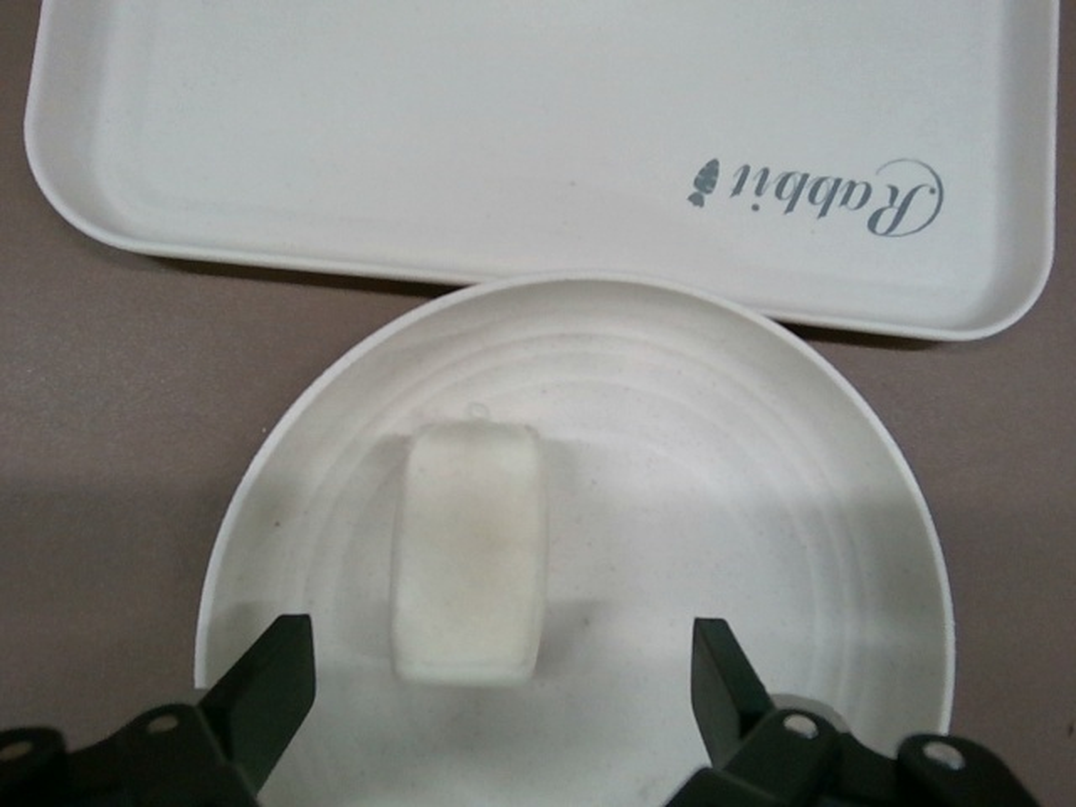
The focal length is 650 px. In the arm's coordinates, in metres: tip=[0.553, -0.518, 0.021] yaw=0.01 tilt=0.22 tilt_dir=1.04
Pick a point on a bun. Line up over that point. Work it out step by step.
Bun: at (473, 550)
Spot straight below the gripper: (502, 657)
Gap right in the image: about -0.007 m
Gap up in the image: about 0.028 m
Image right, in the arm's axes = (cos(yaw), sin(yaw)) = (cos(0.01), sin(0.01)) = (1.000, 0.010)
Image up, in the arm's axes = (-sin(yaw), cos(yaw)) = (-0.010, 1.000)
Move = gap right * image right + gap up * image up = -0.007 * (1.000, 0.010) + 0.028 * (-0.010, 1.000) = (-0.007, 0.028) m
Target = tip + move = (0.553, -0.518) + (-0.007, 0.028) = (0.546, -0.490) m
Distance to move = sqrt((-0.007)^2 + 0.028^2) = 0.029 m
Lined up already (within 0.02 m)? 0.029 >= 0.02, so no
